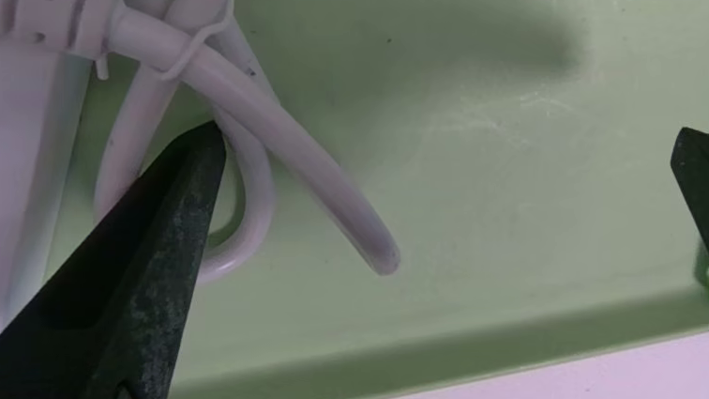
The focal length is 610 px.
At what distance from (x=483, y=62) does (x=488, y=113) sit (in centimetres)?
1.3

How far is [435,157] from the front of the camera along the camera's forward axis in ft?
0.49

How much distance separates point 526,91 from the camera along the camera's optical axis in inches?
5.69

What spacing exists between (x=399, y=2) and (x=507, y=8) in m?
0.03

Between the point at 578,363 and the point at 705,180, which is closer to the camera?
the point at 705,180

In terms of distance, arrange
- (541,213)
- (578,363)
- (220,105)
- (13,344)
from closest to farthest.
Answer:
1. (13,344)
2. (220,105)
3. (541,213)
4. (578,363)

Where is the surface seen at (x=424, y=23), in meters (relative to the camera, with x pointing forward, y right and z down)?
(0.133, 0.016, -0.039)

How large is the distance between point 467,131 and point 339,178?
0.05m

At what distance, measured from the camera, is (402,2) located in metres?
0.13

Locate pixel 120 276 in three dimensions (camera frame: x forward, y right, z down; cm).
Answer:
(8.6, -3.2, 1.0)

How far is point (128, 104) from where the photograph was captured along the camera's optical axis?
0.10 metres

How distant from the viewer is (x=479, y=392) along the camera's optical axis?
197 millimetres

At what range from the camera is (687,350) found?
20.4 centimetres

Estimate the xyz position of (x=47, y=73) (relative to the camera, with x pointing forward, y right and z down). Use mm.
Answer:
(97, -48, -20)

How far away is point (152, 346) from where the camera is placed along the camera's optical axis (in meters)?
0.09

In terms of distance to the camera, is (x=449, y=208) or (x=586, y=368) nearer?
(x=449, y=208)

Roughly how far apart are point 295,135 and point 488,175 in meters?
0.07

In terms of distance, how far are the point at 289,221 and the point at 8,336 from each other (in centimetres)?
8.0

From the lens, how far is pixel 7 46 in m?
0.09

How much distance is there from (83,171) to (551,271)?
125 millimetres

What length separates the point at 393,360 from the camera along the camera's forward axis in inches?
6.95

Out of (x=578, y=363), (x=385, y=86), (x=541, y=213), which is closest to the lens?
(x=385, y=86)

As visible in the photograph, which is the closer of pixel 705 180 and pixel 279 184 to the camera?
pixel 705 180
